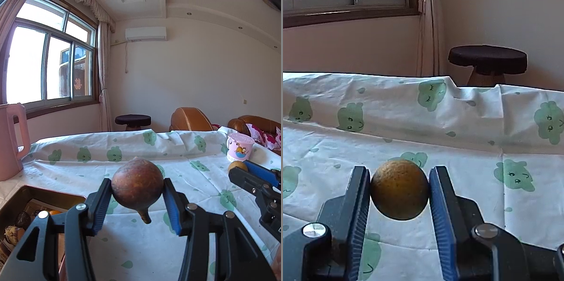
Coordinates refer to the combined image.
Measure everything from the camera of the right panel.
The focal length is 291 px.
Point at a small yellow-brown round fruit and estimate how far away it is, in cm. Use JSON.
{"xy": [399, 190], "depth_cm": 11.1}
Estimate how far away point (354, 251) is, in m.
0.077
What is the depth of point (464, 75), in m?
2.327
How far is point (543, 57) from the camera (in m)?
2.175
